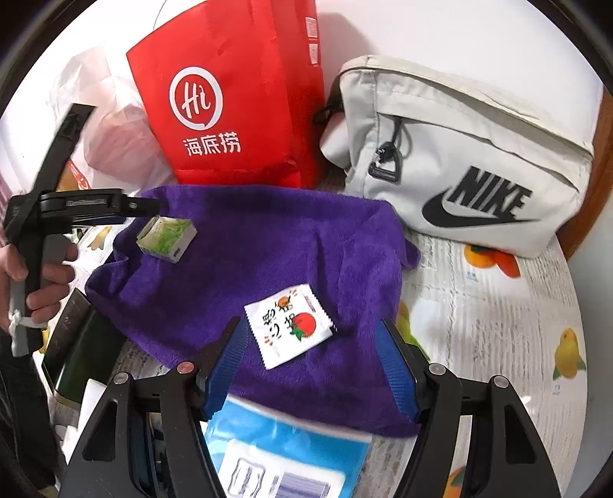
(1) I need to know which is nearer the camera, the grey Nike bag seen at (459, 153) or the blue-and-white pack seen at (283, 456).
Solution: blue-and-white pack
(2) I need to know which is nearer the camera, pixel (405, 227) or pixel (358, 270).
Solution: pixel (358, 270)
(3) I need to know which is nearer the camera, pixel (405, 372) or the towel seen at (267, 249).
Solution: pixel (405, 372)
